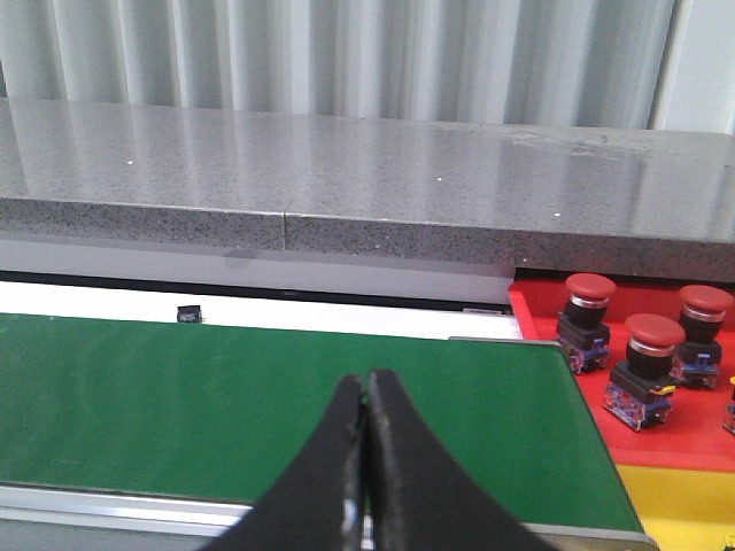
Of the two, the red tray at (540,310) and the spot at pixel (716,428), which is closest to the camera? The spot at pixel (716,428).
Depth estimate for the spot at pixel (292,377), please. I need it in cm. 34.0 cm.
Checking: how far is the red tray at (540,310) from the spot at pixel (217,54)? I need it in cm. 70.5 cm.
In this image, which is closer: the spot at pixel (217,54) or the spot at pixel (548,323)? The spot at pixel (548,323).
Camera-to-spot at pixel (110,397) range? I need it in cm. 31.8 cm.
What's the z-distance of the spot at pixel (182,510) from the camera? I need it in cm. 25.3 cm.
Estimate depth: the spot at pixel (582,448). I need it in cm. 29.2 cm.
